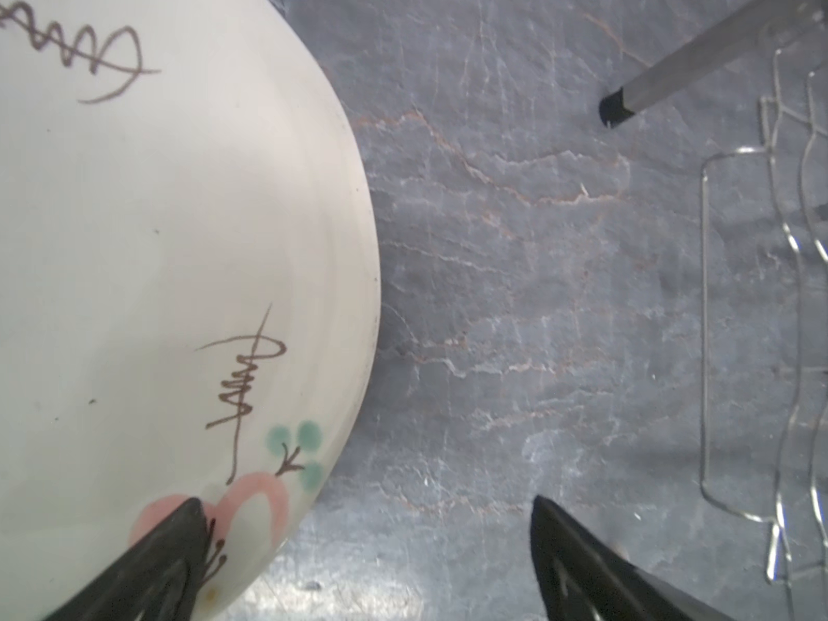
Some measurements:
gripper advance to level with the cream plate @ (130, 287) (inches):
1.3
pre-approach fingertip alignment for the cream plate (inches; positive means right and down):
-2.7, -1.9
